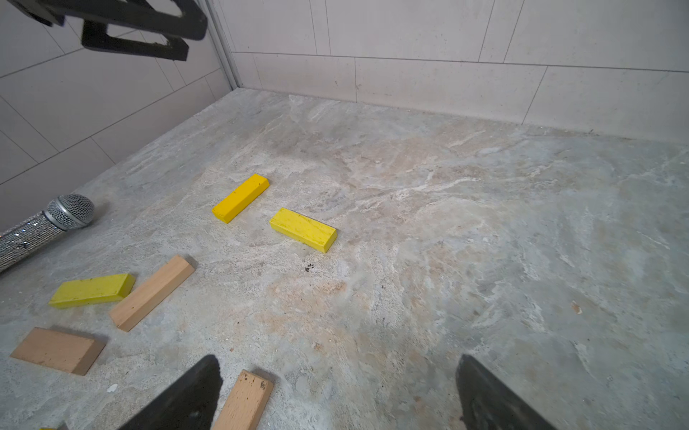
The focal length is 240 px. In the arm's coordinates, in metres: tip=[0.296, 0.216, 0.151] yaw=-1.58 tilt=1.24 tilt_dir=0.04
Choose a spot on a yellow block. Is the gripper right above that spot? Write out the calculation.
Yellow block: pixel (293, 224)
Going straight down, the gripper lands at: (358, 423)
Gap right in the image ~ -0.072 m
Gap up in the image ~ 0.191 m
Image right, in the arm's axes = (cos(yaw), sin(yaw)) = (cos(-1.58), sin(-1.58)) = (-0.009, -1.000)
Image up, in the arm's axes = (-sin(yaw), cos(yaw)) = (1.000, -0.009)
Move = gap right * image right + gap up * image up = -0.072 * (-0.009, -1.000) + 0.191 * (1.000, -0.009) = (0.192, 0.070) m
Target = tip + move = (0.296, 0.216) + (0.192, 0.070) = (0.488, 0.286) m
Distance to move = sqrt(0.192**2 + 0.070**2) = 0.204 m
Lined up (within 0.02 m)? 0.204 >= 0.02, so no
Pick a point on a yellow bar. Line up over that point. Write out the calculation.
Yellow bar: pixel (106, 288)
Going straight down, the gripper lands at: (358, 423)
Gap right in the image ~ -0.299 m
Gap up in the image ~ 0.124 m
Image right, in the arm's axes = (cos(yaw), sin(yaw)) = (cos(-1.58), sin(-1.58)) = (-0.009, -1.000)
Image up, in the arm's axes = (-sin(yaw), cos(yaw)) = (1.000, -0.009)
Move = gap right * image right + gap up * image up = -0.299 * (-0.009, -1.000) + 0.124 * (1.000, -0.009) = (0.127, 0.298) m
Target = tip + move = (0.296, 0.216) + (0.127, 0.298) = (0.423, 0.514) m
Distance to move = sqrt(0.127**2 + 0.298**2) = 0.324 m
Already lined up (within 0.02 m)? 0.324 >= 0.02, so no
